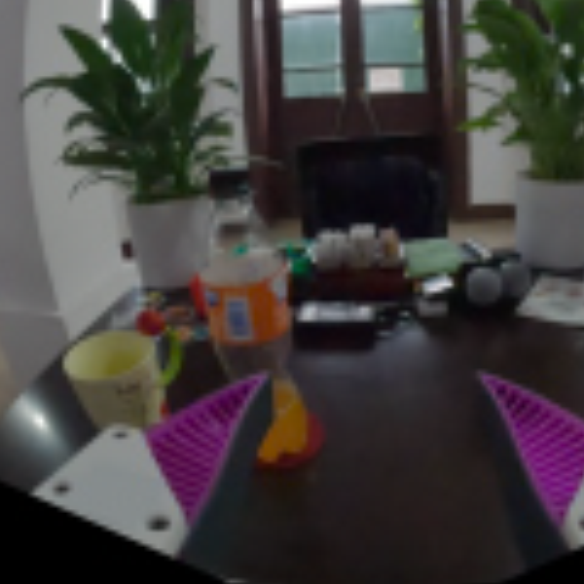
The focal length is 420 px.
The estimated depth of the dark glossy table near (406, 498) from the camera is 29.7 cm.
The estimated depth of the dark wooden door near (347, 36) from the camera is 322.4 cm.
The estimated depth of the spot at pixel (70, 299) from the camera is 137.7 cm.
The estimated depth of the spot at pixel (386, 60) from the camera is 327.4 cm.
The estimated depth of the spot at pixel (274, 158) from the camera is 379.7 cm.
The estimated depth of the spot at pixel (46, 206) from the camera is 122.6 cm.
